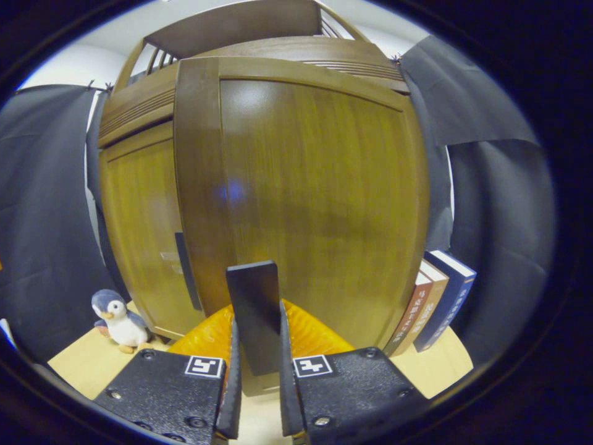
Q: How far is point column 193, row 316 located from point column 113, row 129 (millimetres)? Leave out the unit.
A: 432
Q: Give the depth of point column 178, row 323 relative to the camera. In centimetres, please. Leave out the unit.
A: 31.5
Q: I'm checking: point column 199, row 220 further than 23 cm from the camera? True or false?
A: false
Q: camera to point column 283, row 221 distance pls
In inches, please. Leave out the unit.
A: 6.1
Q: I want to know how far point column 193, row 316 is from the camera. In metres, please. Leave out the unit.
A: 0.301
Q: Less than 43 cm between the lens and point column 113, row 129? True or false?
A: true
